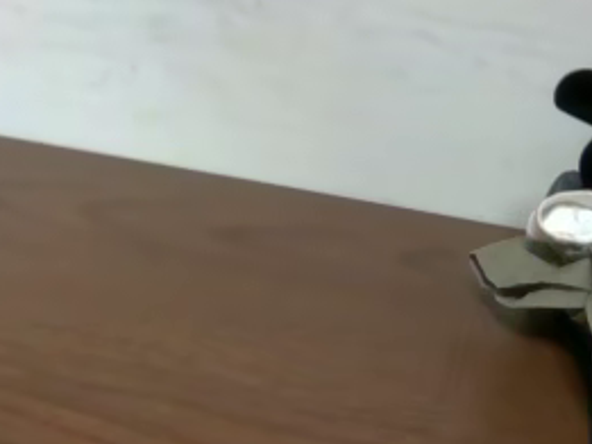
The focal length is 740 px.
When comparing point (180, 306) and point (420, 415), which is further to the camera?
point (180, 306)

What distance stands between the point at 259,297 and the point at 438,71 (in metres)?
0.232

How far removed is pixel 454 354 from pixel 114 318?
20.3 cm

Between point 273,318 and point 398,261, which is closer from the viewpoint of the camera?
point 273,318

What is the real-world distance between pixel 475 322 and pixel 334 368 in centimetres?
11.3

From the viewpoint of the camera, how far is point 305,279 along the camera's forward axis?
0.497 metres

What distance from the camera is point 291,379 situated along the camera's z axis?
39.7 centimetres

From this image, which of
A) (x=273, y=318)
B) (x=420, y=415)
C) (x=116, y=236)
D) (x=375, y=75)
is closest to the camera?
(x=420, y=415)

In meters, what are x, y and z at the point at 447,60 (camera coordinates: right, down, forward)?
(0.116, -0.121, 0.564)

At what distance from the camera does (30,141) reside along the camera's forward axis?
0.663 m

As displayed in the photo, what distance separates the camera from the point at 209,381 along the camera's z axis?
38.8 centimetres

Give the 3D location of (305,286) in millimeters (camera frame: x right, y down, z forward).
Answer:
(7, 44, 488)

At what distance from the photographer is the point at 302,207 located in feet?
1.980

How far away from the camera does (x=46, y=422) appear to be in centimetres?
34.9

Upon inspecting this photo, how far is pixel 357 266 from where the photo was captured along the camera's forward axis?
522mm

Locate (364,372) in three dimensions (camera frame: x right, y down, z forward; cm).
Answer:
(3.9, 8.6, 41.1)

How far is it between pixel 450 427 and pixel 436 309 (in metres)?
0.118

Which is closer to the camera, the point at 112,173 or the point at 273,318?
the point at 273,318

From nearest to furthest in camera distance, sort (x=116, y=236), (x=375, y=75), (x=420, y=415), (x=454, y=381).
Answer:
(x=420, y=415) → (x=454, y=381) → (x=116, y=236) → (x=375, y=75)

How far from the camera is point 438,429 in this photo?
0.372 m

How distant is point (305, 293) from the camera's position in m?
0.482

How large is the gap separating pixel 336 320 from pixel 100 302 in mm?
144

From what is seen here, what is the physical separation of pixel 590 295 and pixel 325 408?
15.5cm
